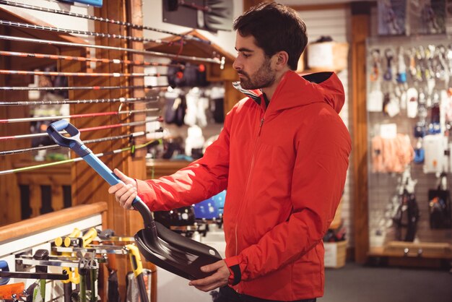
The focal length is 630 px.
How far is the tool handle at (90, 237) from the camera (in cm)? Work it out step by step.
Edges: (82, 245), (97, 231)
Real size: about 9.7 cm
Apparent size = sqrt((97 - 82)^2 + (245 - 231)^2) = 21 px
Distance = focal length * real size / apparent size = 630 * 9.7 / 21 = 291.0 cm
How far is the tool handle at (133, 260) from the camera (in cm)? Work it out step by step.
Edges: (130, 244), (140, 274)
Real size: about 13.5 cm
Apparent size = sqrt((140 - 130)^2 + (274 - 244)^2) = 32 px
Distance = focal length * real size / apparent size = 630 * 13.5 / 32 = 265.8 cm
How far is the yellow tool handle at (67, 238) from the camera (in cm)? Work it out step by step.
Edges: (55, 245), (82, 231)
Real size: about 14.2 cm
Apparent size = sqrt((82 - 55)^2 + (245 - 231)^2) = 30 px
Distance = focal length * real size / apparent size = 630 * 14.2 / 30 = 298.2 cm
